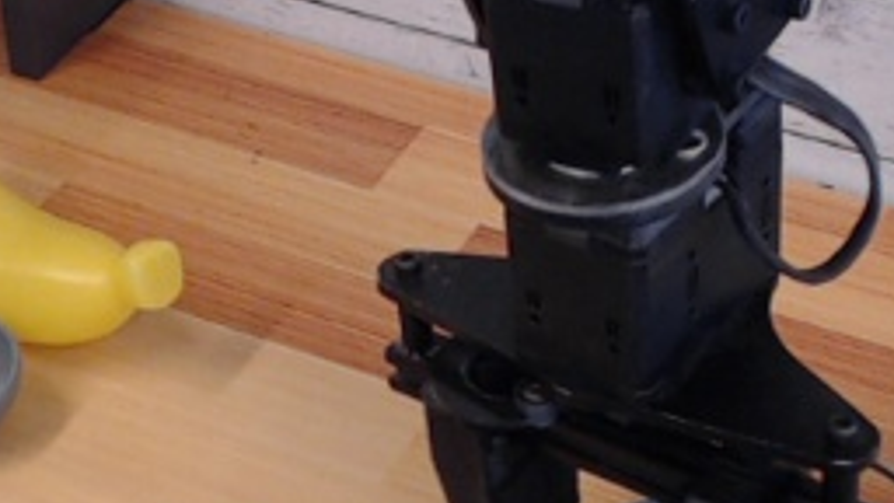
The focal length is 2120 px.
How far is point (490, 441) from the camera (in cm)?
39.6
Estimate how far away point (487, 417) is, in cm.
39.2
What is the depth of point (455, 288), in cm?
39.3
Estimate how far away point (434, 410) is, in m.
0.396
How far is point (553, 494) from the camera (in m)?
0.423
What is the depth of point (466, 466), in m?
0.400
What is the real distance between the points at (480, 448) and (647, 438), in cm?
3.2
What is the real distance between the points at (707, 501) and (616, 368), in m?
0.028
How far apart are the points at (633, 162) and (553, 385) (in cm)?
5.2
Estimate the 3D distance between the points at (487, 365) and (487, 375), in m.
0.002
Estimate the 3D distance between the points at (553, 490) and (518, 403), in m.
0.033
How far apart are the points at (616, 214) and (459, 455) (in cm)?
8.0
